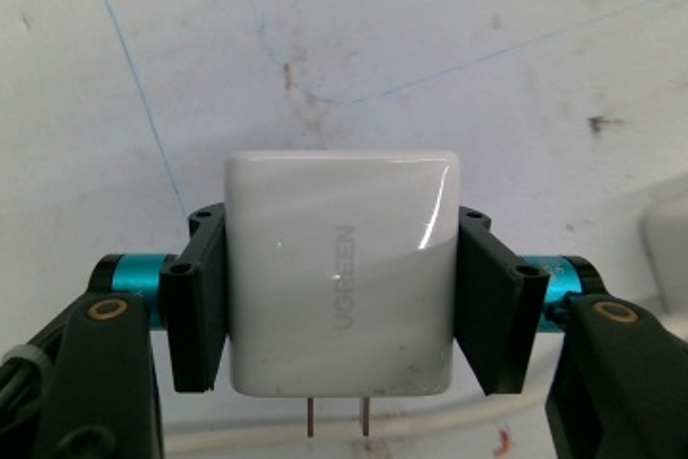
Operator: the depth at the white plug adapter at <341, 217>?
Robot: 3.5 in.
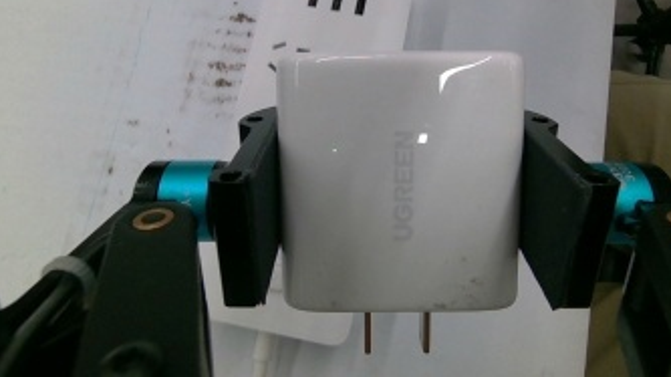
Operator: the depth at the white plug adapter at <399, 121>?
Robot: 3.4 in.
